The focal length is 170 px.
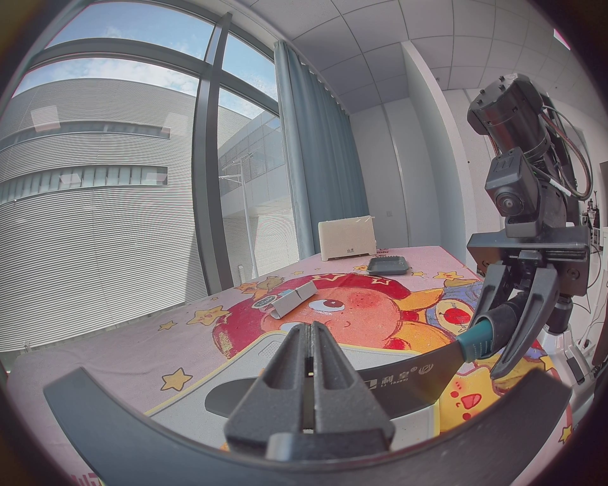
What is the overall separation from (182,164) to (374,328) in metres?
0.971

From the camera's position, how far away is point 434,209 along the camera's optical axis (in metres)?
2.078

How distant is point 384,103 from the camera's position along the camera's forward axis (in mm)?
2110

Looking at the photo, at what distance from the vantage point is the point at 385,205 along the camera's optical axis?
2.485 meters

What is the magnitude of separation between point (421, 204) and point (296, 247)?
7.115 ft

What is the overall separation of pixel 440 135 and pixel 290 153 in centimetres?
169.4

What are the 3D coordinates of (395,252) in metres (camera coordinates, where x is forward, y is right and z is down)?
(0.611, 0.365, 0.040)

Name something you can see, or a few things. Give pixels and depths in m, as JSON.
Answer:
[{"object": "toaster", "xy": [347, 238], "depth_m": 0.637}]

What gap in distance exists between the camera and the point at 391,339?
0.157m

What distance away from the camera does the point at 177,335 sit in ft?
0.652

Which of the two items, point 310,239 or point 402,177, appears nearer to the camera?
point 310,239

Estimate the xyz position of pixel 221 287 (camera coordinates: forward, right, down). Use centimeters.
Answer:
(66.6, -36.3, 19.8)

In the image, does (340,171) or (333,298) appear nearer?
(333,298)

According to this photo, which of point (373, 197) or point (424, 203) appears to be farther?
point (373, 197)

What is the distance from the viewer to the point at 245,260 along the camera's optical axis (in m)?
0.931

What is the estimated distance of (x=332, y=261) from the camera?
2.057 ft

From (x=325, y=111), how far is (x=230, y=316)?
211.0 centimetres

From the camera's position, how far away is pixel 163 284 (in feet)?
1.901
